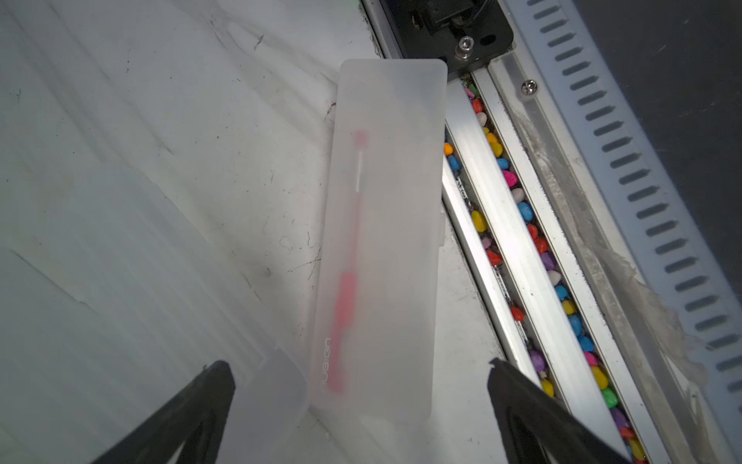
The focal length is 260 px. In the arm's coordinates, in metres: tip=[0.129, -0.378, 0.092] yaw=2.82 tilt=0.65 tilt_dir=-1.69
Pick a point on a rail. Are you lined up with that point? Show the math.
Rail: at (516, 241)
Where the gripper would land if it went straight down: (382, 332)
Gap right in the image ≈ 0.087 m
Gap up in the image ≈ 0.054 m
Image right, in the arm's axes = (cos(yaw), sin(yaw)) = (cos(2.82), sin(2.82)) = (-0.949, 0.316)
Image up, in the arm's axes = (-sin(yaw), cos(yaw)) = (-0.316, -0.949)
Move = gap right × image right + gap up × image up = 0.087 × (-0.949, 0.316) + 0.054 × (-0.316, -0.949) = (-0.100, -0.024) m
New position = tip + move = (0.129, -0.378) + (-0.100, -0.024) = (0.029, -0.402) m
Length of the move = √((-0.100)² + (-0.024)²) = 0.103 m
Lined up (within 0.02 m)? 0.103 ≥ 0.02, so no
